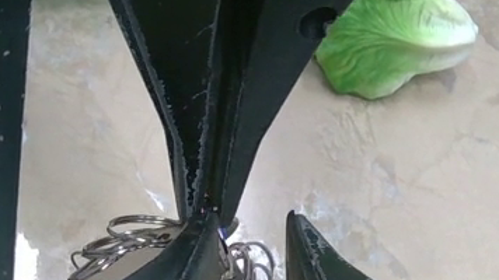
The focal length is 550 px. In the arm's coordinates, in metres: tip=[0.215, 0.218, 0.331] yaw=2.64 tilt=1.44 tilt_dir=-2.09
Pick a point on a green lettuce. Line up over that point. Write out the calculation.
Green lettuce: at (398, 40)
Going straight down, the gripper lands at: (249, 223)
Gap right in the picture ≈ 0.185 m
Gap up in the picture ≈ 0.332 m
Picture right, in the arm's axes = (cos(yaw), sin(yaw)) = (cos(2.64), sin(2.64)) = (-0.877, 0.481)
Picture up, in the arm's axes = (-sin(yaw), cos(yaw)) = (-0.481, -0.877)
Move = gap right × picture right + gap up × picture up = 0.185 × (-0.877, 0.481) + 0.332 × (-0.481, -0.877) = (-0.322, -0.202) m
New position = tip + move = (0.215, 0.218) + (-0.322, -0.202) = (-0.107, 0.016) m
Length of the move = √((-0.322)² + (-0.202)²) = 0.380 m
Already lined up (within 0.02 m)? 0.380 ≥ 0.02, so no
